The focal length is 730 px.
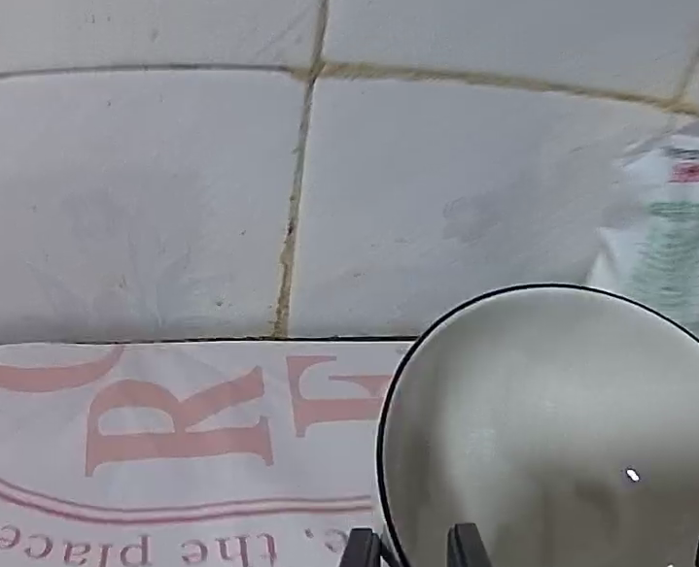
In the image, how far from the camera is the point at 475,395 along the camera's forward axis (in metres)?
0.20

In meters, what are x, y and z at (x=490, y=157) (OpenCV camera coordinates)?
(0.055, -0.051, 0.282)

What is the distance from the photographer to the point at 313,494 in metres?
0.27

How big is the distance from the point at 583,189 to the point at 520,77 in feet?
0.22

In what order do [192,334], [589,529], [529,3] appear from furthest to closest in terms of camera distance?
1. [192,334]
2. [529,3]
3. [589,529]

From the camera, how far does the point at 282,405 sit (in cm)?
29.6

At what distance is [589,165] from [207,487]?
0.660ft

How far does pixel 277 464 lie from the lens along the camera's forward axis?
274mm

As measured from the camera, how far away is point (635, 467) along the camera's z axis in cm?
19.5

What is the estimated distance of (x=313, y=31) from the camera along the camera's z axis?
236 mm

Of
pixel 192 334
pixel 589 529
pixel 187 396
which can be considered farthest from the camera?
pixel 192 334

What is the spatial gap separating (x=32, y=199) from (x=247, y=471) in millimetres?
134

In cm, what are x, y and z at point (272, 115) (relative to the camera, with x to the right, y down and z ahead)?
(-2.8, -6.1, 25.6)

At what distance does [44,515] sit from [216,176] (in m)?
0.14

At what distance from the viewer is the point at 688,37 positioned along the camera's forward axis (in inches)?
9.90

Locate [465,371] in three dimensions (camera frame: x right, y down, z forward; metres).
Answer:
(0.031, 0.024, 0.195)

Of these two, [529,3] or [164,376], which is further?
[164,376]

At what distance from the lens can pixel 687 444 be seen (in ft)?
0.62

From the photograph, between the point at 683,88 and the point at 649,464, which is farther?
the point at 683,88

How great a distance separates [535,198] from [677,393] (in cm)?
12.8

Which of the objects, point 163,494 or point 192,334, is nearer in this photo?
point 163,494

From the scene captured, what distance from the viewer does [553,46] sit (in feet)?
0.82

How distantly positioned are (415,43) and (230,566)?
0.19 metres
